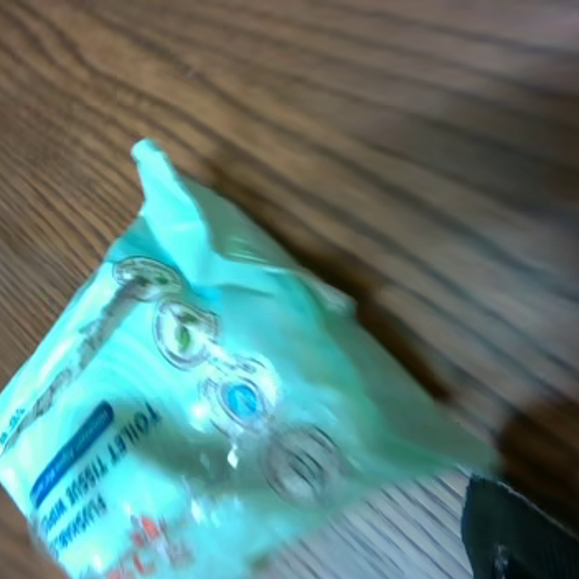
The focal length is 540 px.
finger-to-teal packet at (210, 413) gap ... 1.4 centimeters
